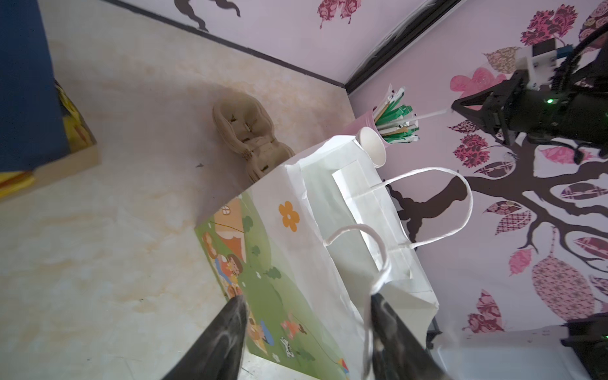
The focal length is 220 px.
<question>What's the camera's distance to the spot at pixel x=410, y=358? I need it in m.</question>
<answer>0.062 m</answer>
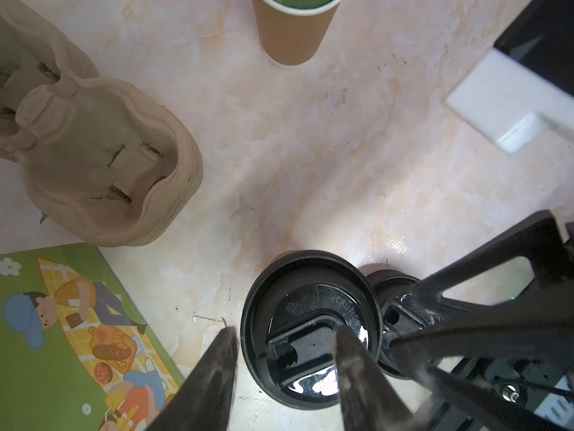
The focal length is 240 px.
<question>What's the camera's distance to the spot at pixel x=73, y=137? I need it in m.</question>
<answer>0.180 m</answer>
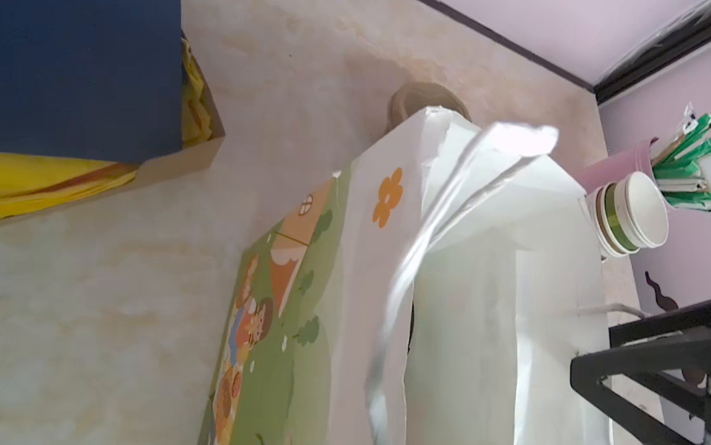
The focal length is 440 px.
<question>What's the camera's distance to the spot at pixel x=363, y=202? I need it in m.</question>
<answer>0.193 m</answer>
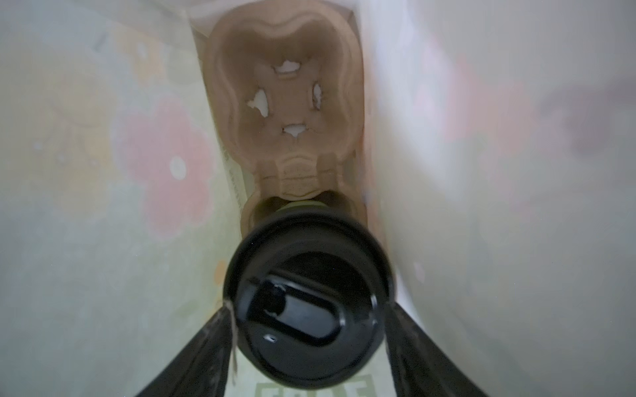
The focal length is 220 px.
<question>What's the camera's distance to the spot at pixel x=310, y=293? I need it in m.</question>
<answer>0.100 m</answer>
